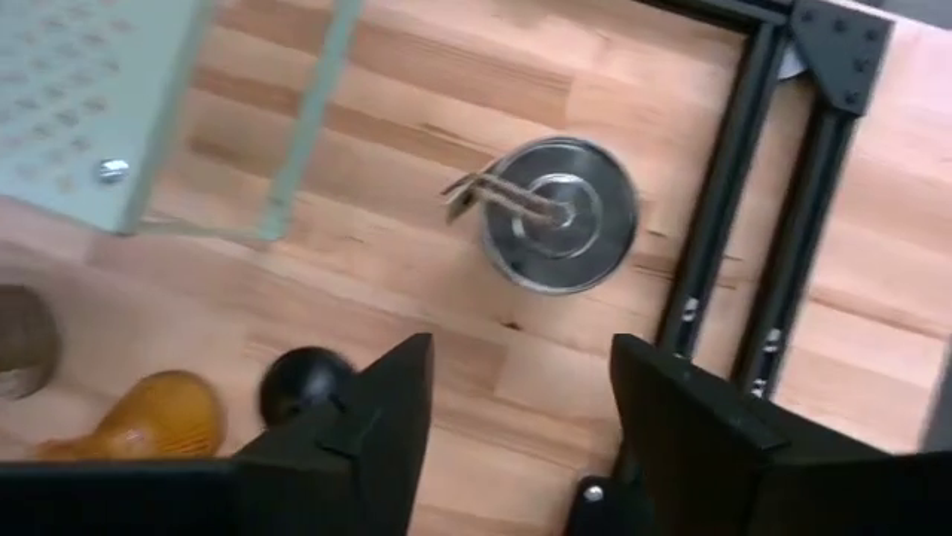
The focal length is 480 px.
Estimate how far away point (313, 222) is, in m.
0.322
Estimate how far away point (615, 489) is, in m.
0.315
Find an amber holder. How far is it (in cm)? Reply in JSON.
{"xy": [142, 422], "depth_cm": 28.4}
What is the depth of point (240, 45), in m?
0.319
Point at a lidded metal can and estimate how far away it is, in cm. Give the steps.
Position in the image: (561, 230)
Opposite edges: (488, 253), (629, 178)
Span in the image = √((629 − 488)² + (253 − 178)²) = 160 px
Actual span ≈ 7.7 cm
Depth = focal length × actual span / span in the image = 480 × 7.7 / 160 = 23.1 cm
